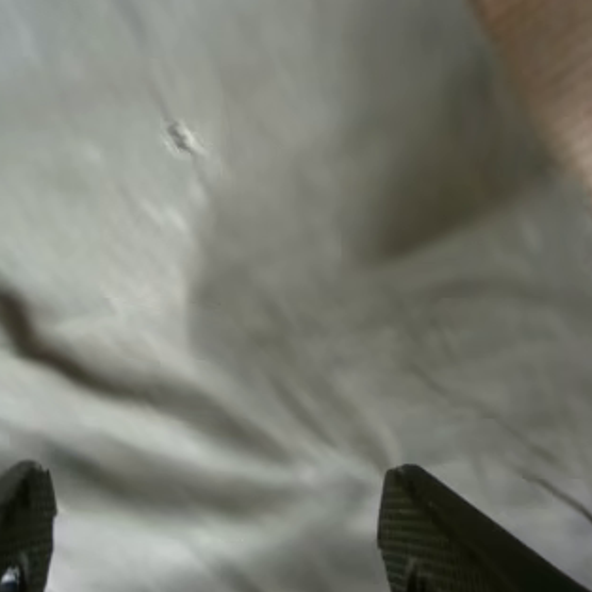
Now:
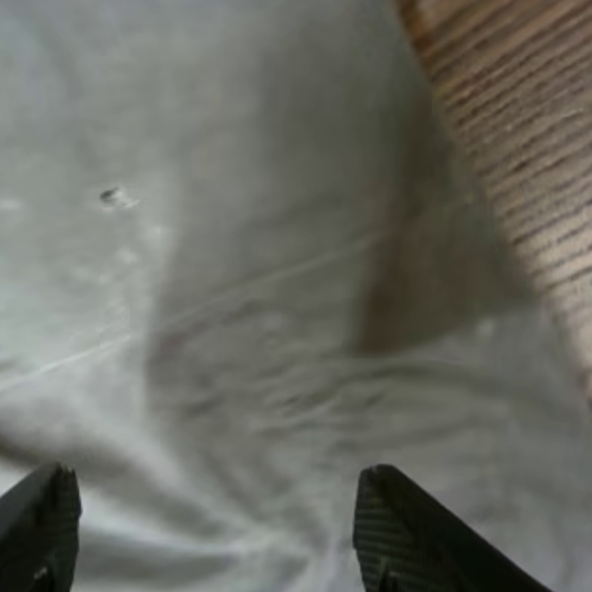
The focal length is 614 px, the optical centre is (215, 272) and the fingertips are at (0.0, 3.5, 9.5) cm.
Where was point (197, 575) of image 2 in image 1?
[269, 503]
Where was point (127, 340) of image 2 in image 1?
[199, 275]
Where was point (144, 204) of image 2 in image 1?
[207, 140]
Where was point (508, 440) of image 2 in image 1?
[560, 348]
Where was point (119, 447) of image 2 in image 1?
[195, 379]
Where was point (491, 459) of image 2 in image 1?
[545, 367]
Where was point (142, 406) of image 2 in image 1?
[214, 339]
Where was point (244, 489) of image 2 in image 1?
[312, 416]
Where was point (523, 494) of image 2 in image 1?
[577, 401]
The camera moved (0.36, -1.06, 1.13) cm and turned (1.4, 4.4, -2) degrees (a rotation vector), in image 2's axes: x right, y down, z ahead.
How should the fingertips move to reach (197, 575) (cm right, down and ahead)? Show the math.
Match in image 1: (269, 503)
Lens distortion: small
Without the rotation = (269, 503) rotated by (-1.4, -4.4, 2) degrees = (214, 520)
Disparity in y = 520 - 575 = -55 px
Pixels from centre = 520 - 272 = 248 px
Depth = (focal length × move down - pixels from centre × move ahead) / disparity = (614 × (-1.06) - 248 × 1.13) / (-55) = (-650.84 - 280.24) / (-55) = -931.08 / (-55) = 16.9 cm
Right of the camera = (x - centre x) × depth / focal length = (197 - 215) × 16.9 / 614 = -0.5 cm
Down from the camera = (y - centre y) × depth / focal length = (575 - 272) × 16.9 / 614 = 8.3 cm
From the fingertips = (right, down, depth) - fingertips = (-0.5, 8.3, 16.9) - (0.0, 3.5, 9.5) = (-0.5, 4.8, 7.4) cm
Between the fingers? no
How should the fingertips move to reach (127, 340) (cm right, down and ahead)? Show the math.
Match in image 1: (199, 275)
Lens distortion: small
Without the rotation = (199, 275) rotated by (-1.4, -4.4, 2) degrees = (151, 289)
Disparity in y = 289 - 340 = -51 px
Pixels from centre = 289 - 272 = 17 px
Depth = (focal length × move down - pixels from centre × move ahead) / disparity = (614 × (-1.06) - 17 × 1.13) / (-51) = (-650.84 - 19.21) / (-51) = -670.05 / (-51) = 13.1 cm
Right of the camera = (x - centre x) × depth / focal length = (127 - 215) × 13.1 / 614 = -1.9 cm
Down from the camera = (y - centre y) × depth / focal length = (340 - 272) × 13.1 / 614 = 1.5 cm
From the fingertips = (right, down, depth) - fingertips = (-1.9, 1.5, 13.1) - (0.0, 3.5, 9.5) = (-1.9, -2.0, 3.6) cm
Between the fingers? no
